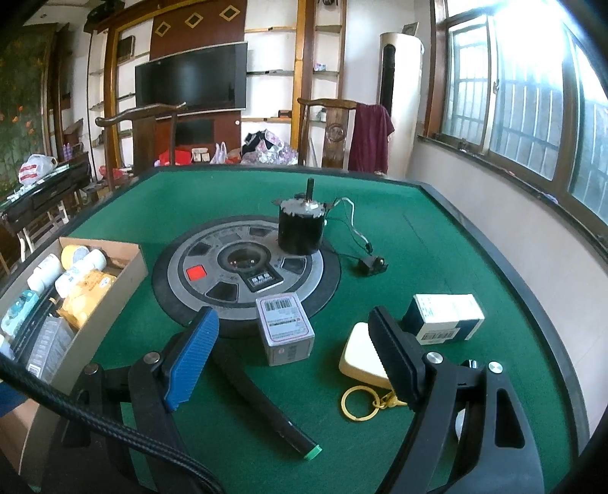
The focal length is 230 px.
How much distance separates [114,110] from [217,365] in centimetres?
292.4

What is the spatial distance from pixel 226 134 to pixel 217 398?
2213 millimetres

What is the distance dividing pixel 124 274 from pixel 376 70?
2187mm

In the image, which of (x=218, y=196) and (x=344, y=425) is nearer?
(x=344, y=425)

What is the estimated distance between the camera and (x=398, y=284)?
25.0cm

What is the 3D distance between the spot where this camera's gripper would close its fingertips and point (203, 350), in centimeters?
5.6

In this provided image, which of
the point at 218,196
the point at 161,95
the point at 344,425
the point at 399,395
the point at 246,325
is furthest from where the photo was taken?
the point at 161,95

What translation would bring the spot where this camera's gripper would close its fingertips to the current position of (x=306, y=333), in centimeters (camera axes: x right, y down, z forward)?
(0.9, 2.1, 2.7)

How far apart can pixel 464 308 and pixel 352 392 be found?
128 mm

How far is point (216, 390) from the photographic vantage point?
0.14 metres

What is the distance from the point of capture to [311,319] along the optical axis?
207 millimetres

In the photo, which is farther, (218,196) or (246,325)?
(218,196)

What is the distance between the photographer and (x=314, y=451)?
0.10 metres

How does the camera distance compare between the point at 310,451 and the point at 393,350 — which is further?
the point at 310,451

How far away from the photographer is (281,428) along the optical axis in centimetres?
11.6

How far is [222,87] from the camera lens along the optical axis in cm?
159.6

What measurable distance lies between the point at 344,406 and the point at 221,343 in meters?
0.11

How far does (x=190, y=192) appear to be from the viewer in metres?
0.46

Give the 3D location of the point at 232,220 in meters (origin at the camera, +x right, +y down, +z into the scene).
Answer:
(-0.092, -0.047, 0.354)

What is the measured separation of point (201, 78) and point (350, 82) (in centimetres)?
129.3

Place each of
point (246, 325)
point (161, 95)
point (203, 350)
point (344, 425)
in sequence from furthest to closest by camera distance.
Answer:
point (161, 95) → point (246, 325) → point (344, 425) → point (203, 350)

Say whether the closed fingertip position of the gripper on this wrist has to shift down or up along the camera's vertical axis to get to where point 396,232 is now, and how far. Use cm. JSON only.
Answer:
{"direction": "up", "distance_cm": 6.6}

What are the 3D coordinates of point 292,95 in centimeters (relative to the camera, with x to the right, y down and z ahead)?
(0.4, -133.1, 169.3)

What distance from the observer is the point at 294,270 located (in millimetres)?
264

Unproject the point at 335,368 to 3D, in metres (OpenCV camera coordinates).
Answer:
(0.034, 0.092, 0.166)

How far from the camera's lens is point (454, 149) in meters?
1.15

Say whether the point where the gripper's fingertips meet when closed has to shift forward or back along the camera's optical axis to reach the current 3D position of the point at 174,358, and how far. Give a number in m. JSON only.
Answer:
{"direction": "back", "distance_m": 0.059}
